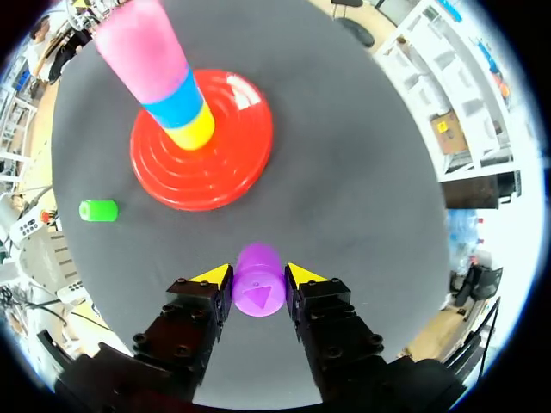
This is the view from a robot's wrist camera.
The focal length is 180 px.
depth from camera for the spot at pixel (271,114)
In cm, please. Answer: 20.0 cm
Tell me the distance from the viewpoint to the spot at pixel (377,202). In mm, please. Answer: 211 mm
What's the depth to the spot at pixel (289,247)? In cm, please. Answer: 20.1 cm
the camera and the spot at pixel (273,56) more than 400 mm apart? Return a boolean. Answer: false
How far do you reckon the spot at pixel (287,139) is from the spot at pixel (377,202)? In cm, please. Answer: 14.5 cm
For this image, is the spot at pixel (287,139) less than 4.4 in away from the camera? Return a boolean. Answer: false
